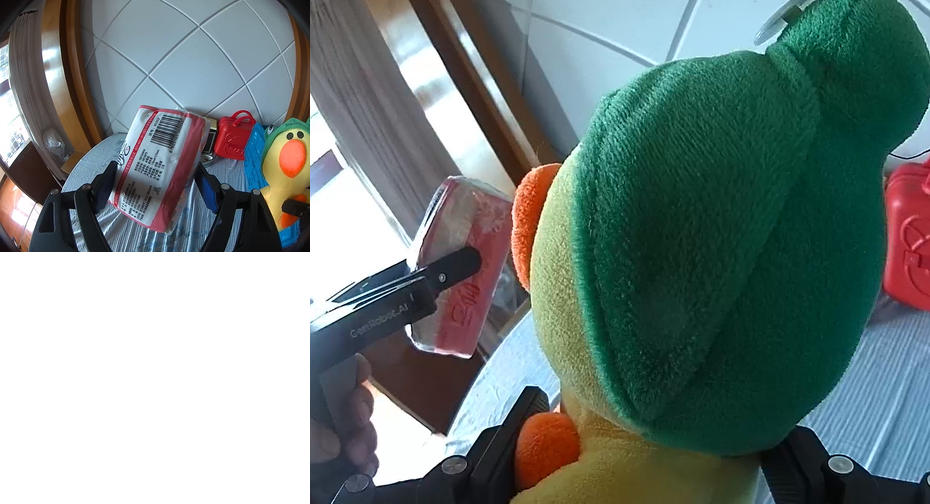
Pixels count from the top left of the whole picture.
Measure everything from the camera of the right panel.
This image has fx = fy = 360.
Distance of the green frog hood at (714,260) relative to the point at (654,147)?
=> 22 mm
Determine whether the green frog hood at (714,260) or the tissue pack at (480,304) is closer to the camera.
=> the green frog hood
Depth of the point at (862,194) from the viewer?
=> 59 mm
